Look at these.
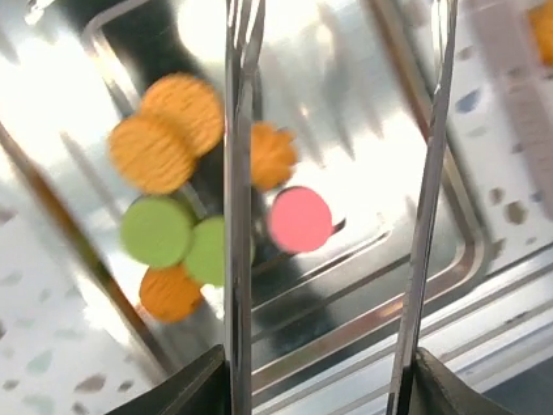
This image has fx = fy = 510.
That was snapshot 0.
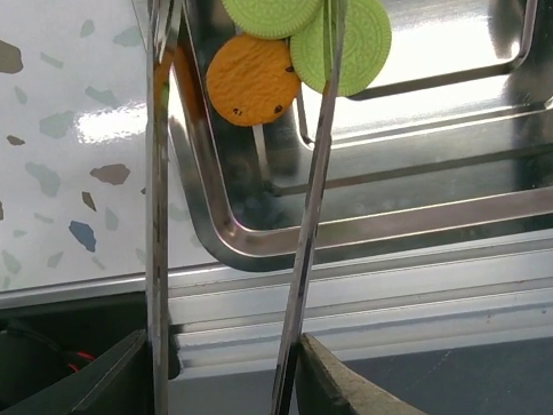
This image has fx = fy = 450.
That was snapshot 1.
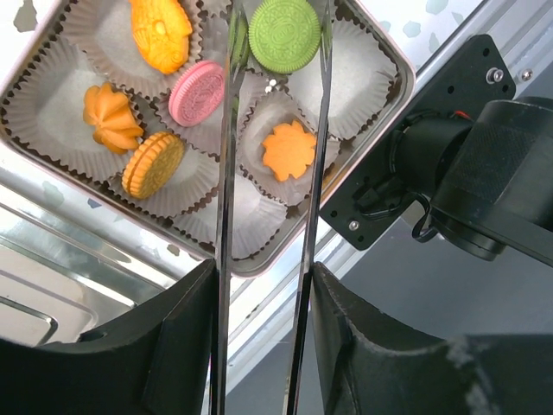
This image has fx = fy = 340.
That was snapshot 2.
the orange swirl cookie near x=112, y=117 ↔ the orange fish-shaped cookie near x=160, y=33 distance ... 5.5cm
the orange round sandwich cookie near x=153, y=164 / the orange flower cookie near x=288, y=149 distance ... 9.6cm
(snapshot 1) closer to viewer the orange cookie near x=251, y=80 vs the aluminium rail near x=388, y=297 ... the orange cookie
